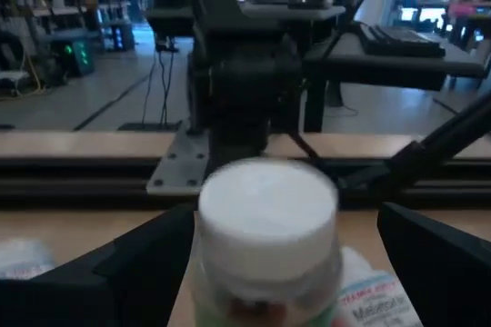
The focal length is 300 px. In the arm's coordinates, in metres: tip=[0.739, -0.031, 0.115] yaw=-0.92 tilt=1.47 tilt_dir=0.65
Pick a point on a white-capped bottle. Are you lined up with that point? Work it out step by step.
White-capped bottle: pixel (267, 238)
Going straight down, the gripper lands at: (288, 217)
Error right in the picture ≈ -0.008 m
Error up in the picture ≈ -0.025 m
Picture right, in the arm's axes = (cos(yaw), sin(yaw)) = (cos(-0.92), sin(-0.92)) = (0.606, -0.796)
Picture up, in the arm's axes = (-sin(yaw), cos(yaw)) = (0.796, 0.606)
Move = error right * picture right + error up * picture up = -0.008 * (0.606, -0.796) + (-0.025) * (0.796, 0.606) = (-0.025, -0.009) m
Goal = tip + move = (0.739, -0.031) + (-0.025, -0.009) = (0.714, -0.040) m
Distance to move = sqrt((-0.025)^2 + (-0.009)^2) = 0.027 m
Lined up (within 0.02 m)? 0.027 >= 0.02, so no
